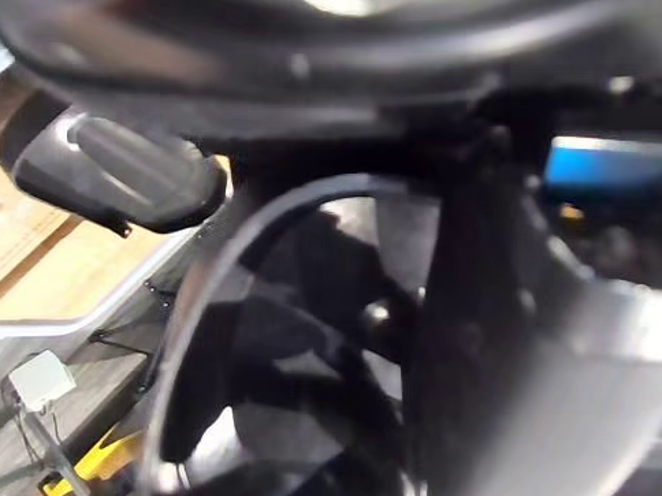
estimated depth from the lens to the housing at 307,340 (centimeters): 9
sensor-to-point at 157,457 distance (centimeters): 8
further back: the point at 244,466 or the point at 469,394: point at 244,466
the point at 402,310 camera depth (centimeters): 9
